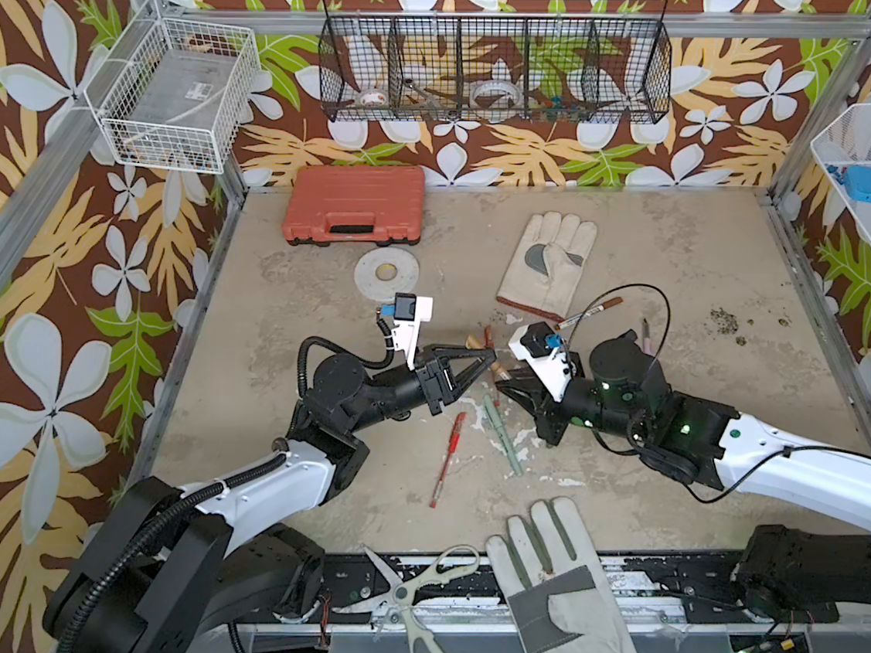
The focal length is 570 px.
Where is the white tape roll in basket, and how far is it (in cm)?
(495, 96), 110.3 cm
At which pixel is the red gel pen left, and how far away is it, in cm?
(461, 420), 90.6 cm
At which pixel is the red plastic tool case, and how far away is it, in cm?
(368, 205), 116.3 cm
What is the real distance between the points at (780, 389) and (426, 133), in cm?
79.7
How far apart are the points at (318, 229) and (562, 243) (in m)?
0.474
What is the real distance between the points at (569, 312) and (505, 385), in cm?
32.7
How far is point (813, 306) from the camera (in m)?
1.076
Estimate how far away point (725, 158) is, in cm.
120.3
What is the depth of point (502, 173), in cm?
123.9
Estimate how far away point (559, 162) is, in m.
1.219
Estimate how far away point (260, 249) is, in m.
1.135
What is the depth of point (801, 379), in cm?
95.4
